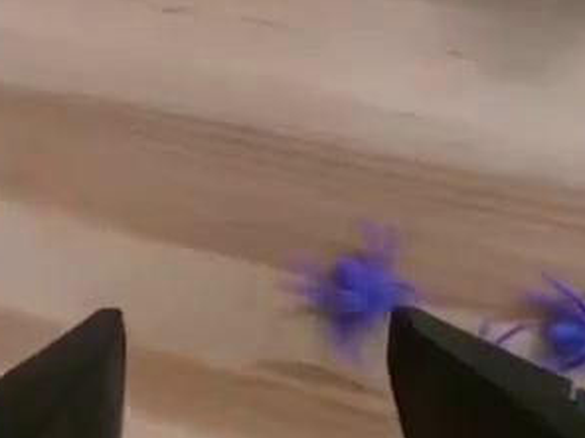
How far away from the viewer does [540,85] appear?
0.161m

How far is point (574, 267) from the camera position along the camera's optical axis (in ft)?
0.525

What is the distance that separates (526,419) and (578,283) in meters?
0.098

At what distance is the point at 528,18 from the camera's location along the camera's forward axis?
161 millimetres

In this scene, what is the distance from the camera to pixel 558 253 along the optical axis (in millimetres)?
160

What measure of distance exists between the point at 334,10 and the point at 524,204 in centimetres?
6.5

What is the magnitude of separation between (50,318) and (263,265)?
5.6 cm

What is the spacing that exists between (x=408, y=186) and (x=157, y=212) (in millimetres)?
62

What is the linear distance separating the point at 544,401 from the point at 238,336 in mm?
93

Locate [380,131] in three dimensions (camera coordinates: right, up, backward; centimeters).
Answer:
(2.1, 2.1, -16.0)

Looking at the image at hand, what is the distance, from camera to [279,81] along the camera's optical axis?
160 mm

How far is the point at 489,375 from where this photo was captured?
0.268 feet

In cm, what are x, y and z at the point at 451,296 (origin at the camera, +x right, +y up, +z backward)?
(3.7, -1.9, -15.9)

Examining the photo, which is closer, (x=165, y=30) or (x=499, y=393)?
(x=499, y=393)

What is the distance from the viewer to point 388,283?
159 millimetres

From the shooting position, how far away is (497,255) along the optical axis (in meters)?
0.160

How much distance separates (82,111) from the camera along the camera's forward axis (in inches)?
6.24

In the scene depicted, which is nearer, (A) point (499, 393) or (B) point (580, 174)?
(A) point (499, 393)

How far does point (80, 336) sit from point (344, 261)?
0.083m

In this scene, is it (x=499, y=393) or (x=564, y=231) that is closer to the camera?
(x=499, y=393)

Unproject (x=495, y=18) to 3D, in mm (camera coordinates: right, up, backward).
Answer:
(48, 48, -161)
